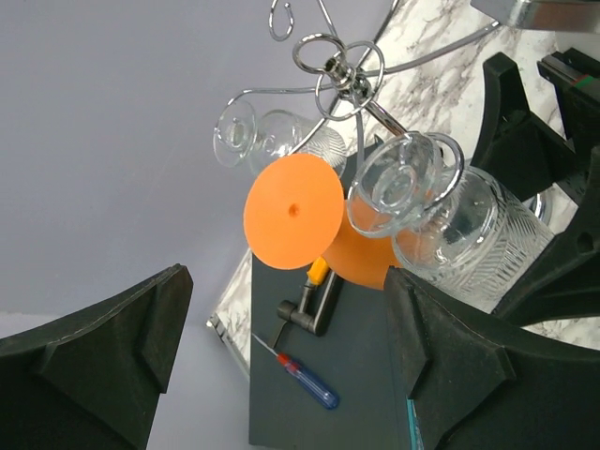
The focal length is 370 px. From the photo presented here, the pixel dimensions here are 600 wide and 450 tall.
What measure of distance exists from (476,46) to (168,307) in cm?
60.3

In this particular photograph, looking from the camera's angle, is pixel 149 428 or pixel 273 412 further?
pixel 273 412

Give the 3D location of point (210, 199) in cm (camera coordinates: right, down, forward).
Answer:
(-17.5, -5.7, 69.3)

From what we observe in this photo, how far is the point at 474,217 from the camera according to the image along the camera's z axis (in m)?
0.181

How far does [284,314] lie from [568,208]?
40.3 cm

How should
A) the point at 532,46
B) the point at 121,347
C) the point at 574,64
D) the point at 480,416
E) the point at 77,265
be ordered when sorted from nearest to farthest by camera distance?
the point at 480,416 → the point at 121,347 → the point at 574,64 → the point at 532,46 → the point at 77,265

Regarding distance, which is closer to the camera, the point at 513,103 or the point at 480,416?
the point at 480,416

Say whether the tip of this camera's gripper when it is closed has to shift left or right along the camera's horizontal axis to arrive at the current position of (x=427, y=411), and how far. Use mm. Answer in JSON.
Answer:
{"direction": "right", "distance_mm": 42}

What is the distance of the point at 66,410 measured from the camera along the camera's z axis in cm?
7.3

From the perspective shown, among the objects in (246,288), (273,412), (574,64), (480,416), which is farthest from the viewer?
(246,288)

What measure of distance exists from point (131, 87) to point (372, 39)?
1.480 ft

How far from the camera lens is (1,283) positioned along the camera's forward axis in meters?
0.554

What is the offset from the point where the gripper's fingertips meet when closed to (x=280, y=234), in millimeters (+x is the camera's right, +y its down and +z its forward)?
(-7, -16, 83)

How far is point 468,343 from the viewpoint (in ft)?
0.254

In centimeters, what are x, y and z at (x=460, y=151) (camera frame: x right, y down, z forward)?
(7.5, -3.7, 17.4)

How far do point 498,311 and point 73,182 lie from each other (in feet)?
1.906

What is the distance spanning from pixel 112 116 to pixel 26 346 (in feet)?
1.795

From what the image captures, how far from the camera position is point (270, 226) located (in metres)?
0.237

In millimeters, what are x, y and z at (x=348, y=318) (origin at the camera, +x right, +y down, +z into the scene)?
(65, 128, 529)

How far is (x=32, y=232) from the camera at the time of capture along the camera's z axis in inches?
21.52

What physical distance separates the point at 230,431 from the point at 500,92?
0.618 meters

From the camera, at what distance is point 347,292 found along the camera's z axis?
0.542 m

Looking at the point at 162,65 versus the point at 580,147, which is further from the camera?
the point at 162,65

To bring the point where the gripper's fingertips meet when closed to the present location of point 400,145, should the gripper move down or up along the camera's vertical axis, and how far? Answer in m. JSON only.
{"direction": "up", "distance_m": 0.061}

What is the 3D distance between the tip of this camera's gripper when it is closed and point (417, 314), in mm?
57

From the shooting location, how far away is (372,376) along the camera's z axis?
48.2cm

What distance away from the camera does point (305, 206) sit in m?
0.229
